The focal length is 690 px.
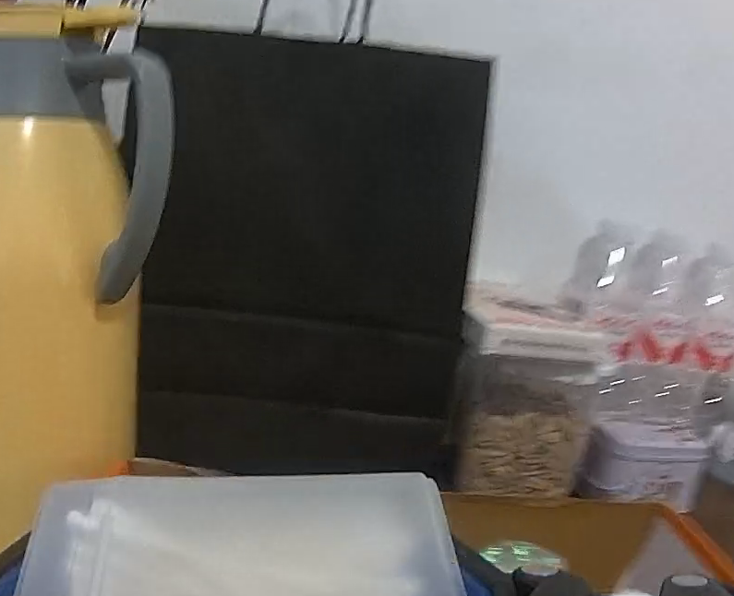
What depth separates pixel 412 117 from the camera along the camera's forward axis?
46.8cm

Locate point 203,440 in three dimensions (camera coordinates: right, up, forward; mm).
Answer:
(-120, -105, 491)

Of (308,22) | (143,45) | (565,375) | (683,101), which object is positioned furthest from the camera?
(683,101)

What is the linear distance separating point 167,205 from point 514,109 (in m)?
0.318

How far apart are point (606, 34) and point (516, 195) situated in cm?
18.3

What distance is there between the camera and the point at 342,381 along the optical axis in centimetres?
49.7

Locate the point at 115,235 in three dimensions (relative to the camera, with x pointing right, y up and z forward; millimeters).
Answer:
(-128, 34, 337)

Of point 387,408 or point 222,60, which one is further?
point 387,408

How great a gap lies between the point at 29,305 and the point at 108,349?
5.2cm

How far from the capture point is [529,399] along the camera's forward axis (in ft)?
1.662

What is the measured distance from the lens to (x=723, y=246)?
0.616m

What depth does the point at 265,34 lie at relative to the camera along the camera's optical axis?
1.500 feet

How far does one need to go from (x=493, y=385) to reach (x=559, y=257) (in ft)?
0.597

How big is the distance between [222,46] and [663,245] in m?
0.431

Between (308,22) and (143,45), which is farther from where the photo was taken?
(308,22)

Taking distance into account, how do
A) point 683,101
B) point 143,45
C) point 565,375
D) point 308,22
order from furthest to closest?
1. point 683,101
2. point 308,22
3. point 565,375
4. point 143,45

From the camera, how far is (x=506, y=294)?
0.565m

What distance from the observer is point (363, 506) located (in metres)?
0.129

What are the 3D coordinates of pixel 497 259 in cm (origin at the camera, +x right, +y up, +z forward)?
(11.8, 3.6, 61.9)

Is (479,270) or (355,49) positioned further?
(479,270)

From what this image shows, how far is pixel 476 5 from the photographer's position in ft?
1.871

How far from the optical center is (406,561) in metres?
0.118

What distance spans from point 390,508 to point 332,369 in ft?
1.204
